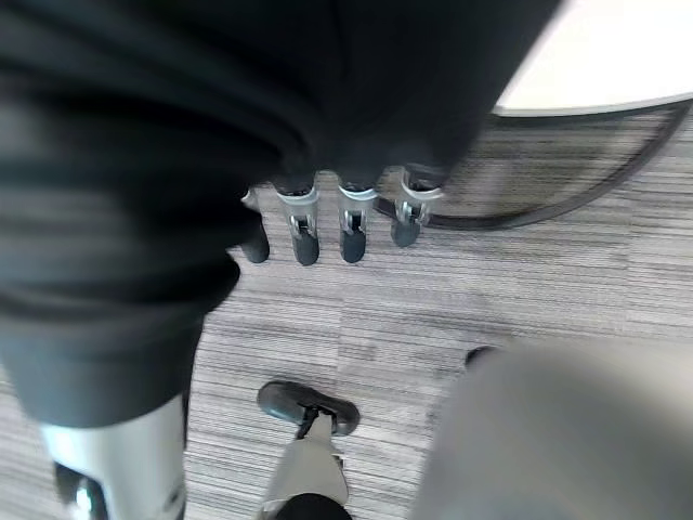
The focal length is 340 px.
The point at (667, 197) and the point at (74, 380): which is further from the camera?
Answer:
The point at (667, 197).
What's the depth to the point at (552, 330)? Roughly is fine.
Answer:
22 inches.
Next: the point at (595, 275) or the point at (236, 163), which is closer to the camera?
Answer:
The point at (236, 163).
How long would a straight line from the point at (595, 275) to the point at (259, 37) be? Roughly is fine.
Answer:
26 inches.
Quick check: how far is the point at (74, 380) from the point at (236, 163)? Roughly is fine.
Answer:
2 inches.
please estimate depth for the point at (259, 37)
Roughly is fine.
Answer:
2 inches.
Measure how far the point at (186, 332) and the point at (552, 330) are from each other. Roughly is fine.
Answer:
25 inches.
From this vantage point, how far off is the point at (186, 332)? Roughly is fine.
Answer:
3 inches.
